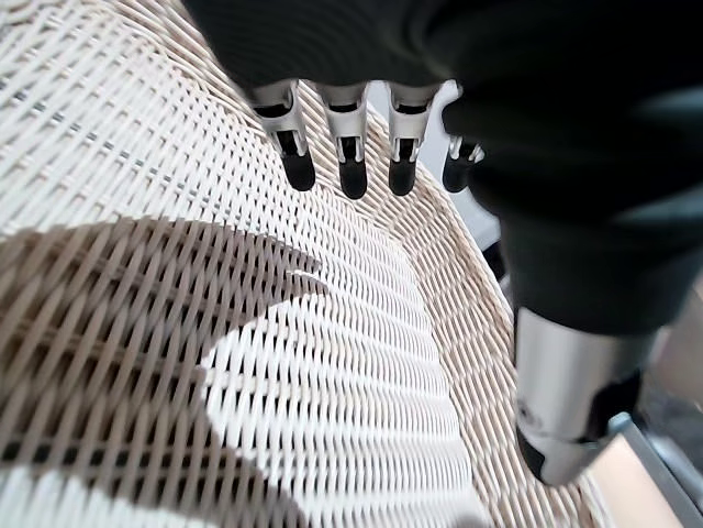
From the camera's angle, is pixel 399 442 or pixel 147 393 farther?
pixel 399 442

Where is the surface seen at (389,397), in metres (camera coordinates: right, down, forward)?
(0.017, 0.064, 0.193)

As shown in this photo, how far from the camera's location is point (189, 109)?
18.6cm

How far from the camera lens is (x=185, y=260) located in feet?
0.453

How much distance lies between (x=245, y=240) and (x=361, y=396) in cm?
9.9

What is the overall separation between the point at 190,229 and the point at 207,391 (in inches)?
2.75

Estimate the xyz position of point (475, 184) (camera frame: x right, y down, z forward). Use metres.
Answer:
(0.021, -0.018, 0.062)

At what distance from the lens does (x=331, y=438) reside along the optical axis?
148 mm

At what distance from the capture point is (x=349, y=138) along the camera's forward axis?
0.128 m

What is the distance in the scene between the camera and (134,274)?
0.119 m

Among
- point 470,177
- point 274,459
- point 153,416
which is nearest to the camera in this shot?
point 470,177

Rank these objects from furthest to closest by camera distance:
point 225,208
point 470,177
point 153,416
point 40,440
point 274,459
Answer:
point 225,208, point 274,459, point 153,416, point 40,440, point 470,177

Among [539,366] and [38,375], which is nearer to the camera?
[539,366]

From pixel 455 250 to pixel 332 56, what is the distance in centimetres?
25.9

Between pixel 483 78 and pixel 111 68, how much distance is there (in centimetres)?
18.2

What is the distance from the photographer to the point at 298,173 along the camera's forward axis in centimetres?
13.8

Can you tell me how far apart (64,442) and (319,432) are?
8.5 cm

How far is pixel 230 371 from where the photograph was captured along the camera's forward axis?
5.10 inches

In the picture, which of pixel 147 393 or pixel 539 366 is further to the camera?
pixel 147 393

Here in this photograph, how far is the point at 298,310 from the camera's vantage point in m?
0.174

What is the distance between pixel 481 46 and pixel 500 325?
0.784 feet

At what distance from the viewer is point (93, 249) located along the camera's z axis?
0.114 metres

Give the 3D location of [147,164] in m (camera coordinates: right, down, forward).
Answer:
(-0.090, -0.051, 0.148)
